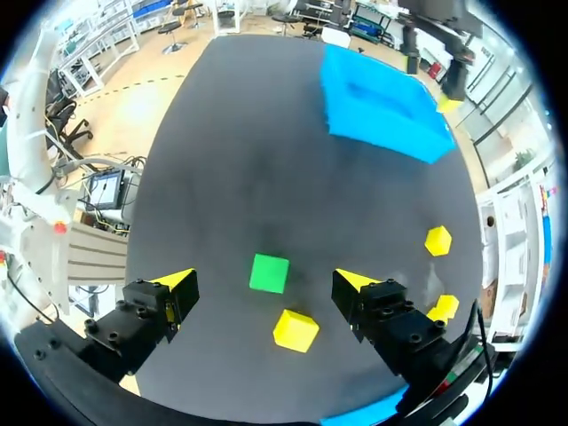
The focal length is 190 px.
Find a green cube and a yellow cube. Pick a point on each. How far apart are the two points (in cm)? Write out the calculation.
Green cube: at (269, 273), depth ≈ 15.0 cm
Yellow cube: at (295, 329), depth ≈ 13.6 cm
Gap in the image plane ≈ 5.5 cm
Depth gap = 15.0 − 13.6 = 1.4 cm
Total distance = √(gap in the image plane² + depth gap²) = √(5.5² + 1.4²) = 5.7 cm
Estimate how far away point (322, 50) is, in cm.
31.2
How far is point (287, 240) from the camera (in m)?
0.187
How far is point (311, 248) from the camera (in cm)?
18.6
